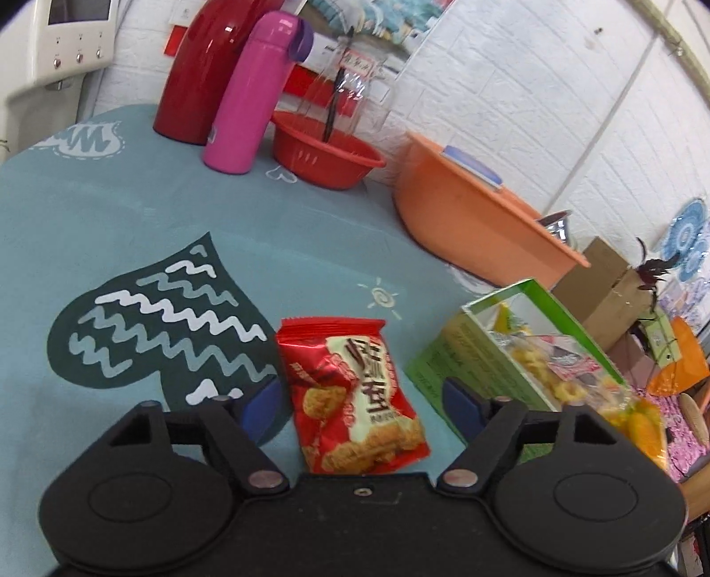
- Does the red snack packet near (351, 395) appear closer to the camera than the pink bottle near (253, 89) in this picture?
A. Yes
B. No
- A.
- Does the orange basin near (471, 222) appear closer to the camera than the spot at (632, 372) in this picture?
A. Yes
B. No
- A.
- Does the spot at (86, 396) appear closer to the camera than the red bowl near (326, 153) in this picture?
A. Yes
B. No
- A.
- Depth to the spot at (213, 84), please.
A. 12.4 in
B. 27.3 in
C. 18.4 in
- A.
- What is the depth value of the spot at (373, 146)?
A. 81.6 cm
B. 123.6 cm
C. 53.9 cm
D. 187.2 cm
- C.
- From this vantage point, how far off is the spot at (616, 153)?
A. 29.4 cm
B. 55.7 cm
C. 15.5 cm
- B.
